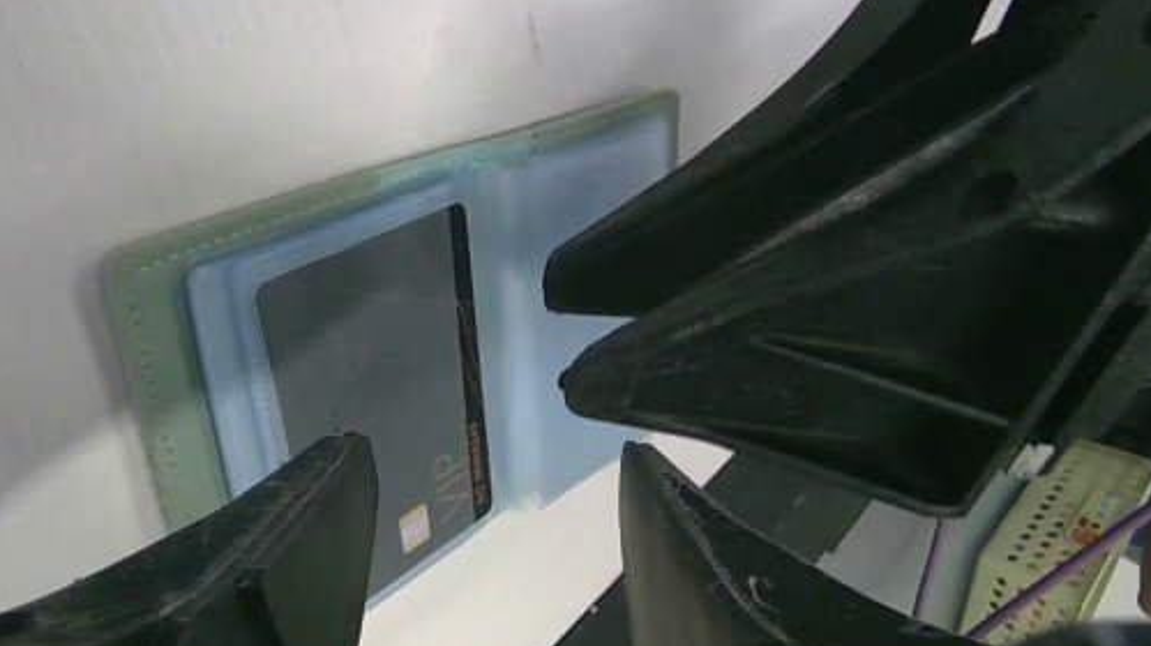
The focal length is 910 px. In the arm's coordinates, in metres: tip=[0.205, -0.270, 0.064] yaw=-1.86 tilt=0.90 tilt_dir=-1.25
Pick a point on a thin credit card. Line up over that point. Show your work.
Thin credit card: pixel (367, 326)
Spot straight below the gripper: (318, 359)
Offset right in the picture ≈ 0.012 m
Offset up in the picture ≈ 0.004 m
Picture right, in the arm's axes = (cos(yaw), sin(yaw)) = (cos(-1.86), sin(-1.86)) = (-0.285, -0.958)
Picture up, in the arm's axes = (-sin(yaw), cos(yaw)) = (0.958, -0.285)
Move = offset right × picture right + offset up × picture up = 0.012 × (-0.285, -0.958) + 0.004 × (0.958, -0.285) = (0.000, -0.013) m
New position = tip + move = (0.205, -0.270) + (0.000, -0.013) = (0.205, -0.283) m
Distance to move = √(0.000² + (-0.013)²) = 0.013 m
Lined up before moving (within 0.02 m)? 0.013 < 0.02, so yes
